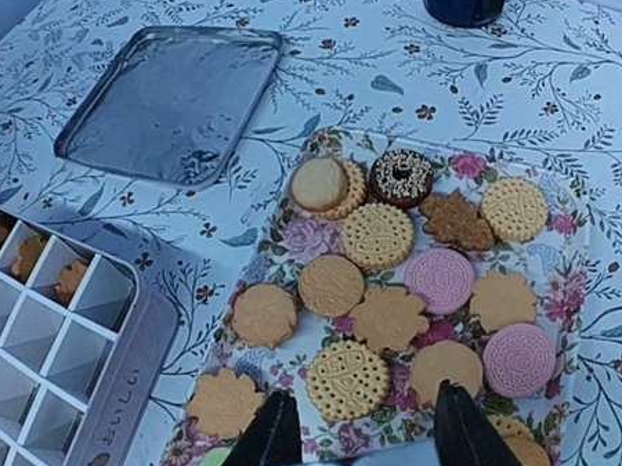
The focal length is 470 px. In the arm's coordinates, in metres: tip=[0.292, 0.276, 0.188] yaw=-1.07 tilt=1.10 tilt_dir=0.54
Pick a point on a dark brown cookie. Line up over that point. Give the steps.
Dark brown cookie: at (456, 224)
Where the gripper would land: (391, 449)
Error right in the picture ≈ 0.048 m
Error up in the picture ≈ 0.137 m
Picture right, in the arm's axes = (cos(yaw), sin(yaw)) = (cos(-1.07), sin(-1.07)) = (0.480, -0.877)
Picture up, in the arm's axes = (-sin(yaw), cos(yaw)) = (0.877, 0.480)
Move = error right × picture right + error up × picture up = 0.048 × (0.480, -0.877) + 0.137 × (0.877, 0.480) = (0.143, 0.024) m
Goal = tip + move = (0.292, 0.276) + (0.143, 0.024) = (0.435, 0.300) m
Length of the move = √(0.143² + 0.024²) = 0.145 m
Lined up before moving (within 0.02 m)? 0.145 ≥ 0.02, so no
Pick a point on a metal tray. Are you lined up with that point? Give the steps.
Metal tray: at (170, 107)
Where the gripper would land: (391, 449)
Error right in the picture ≈ -0.185 m
Error up in the picture ≈ 0.274 m
Picture right, in the arm's axes = (cos(yaw), sin(yaw)) = (cos(-1.07), sin(-1.07)) = (0.480, -0.877)
Picture up, in the arm's axes = (-sin(yaw), cos(yaw)) = (0.877, 0.480)
Move = error right × picture right + error up × picture up = -0.185 × (0.480, -0.877) + 0.274 × (0.877, 0.480) = (0.151, 0.294) m
Goal = tip + move = (0.292, 0.276) + (0.151, 0.294) = (0.443, 0.570) m
Length of the move = √(0.151² + 0.294²) = 0.331 m
Lined up (within 0.02 m)? 0.331 ≥ 0.02, so no
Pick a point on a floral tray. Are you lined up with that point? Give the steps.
Floral tray: at (550, 260)
Where the gripper would land: (391, 449)
Error right in the picture ≈ 0.111 m
Error up in the picture ≈ 0.113 m
Picture right, in the arm's axes = (cos(yaw), sin(yaw)) = (cos(-1.07), sin(-1.07)) = (0.480, -0.877)
Picture up, in the arm's axes = (-sin(yaw), cos(yaw)) = (0.877, 0.480)
Move = error right × picture right + error up × picture up = 0.111 × (0.480, -0.877) + 0.113 × (0.877, 0.480) = (0.152, -0.043) m
Goal = tip + move = (0.292, 0.276) + (0.152, -0.043) = (0.444, 0.233) m
Length of the move = √(0.152² + (-0.043)²) = 0.158 m
Lined up (within 0.02 m)? 0.158 ≥ 0.02, so no
